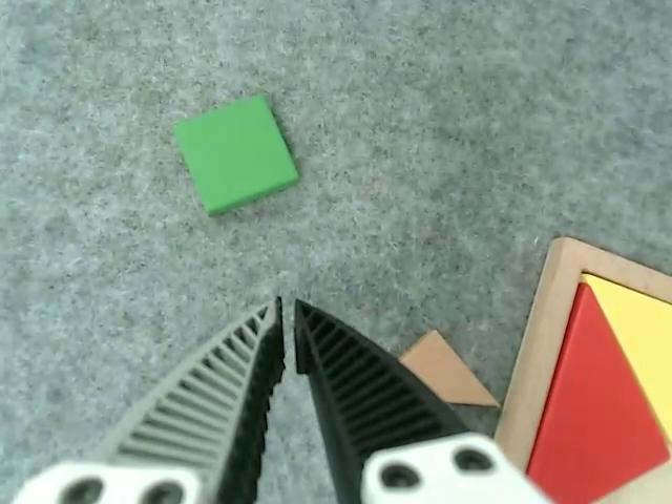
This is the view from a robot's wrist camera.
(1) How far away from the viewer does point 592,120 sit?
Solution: 0.192 m
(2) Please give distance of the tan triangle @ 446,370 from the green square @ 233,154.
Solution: 0.107 m
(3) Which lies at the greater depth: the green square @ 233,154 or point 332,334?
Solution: the green square @ 233,154
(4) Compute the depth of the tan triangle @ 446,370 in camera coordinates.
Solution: 0.166 m
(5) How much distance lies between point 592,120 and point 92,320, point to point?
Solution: 0.205 m
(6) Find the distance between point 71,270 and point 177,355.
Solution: 0.049 m
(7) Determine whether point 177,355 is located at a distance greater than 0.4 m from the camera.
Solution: no
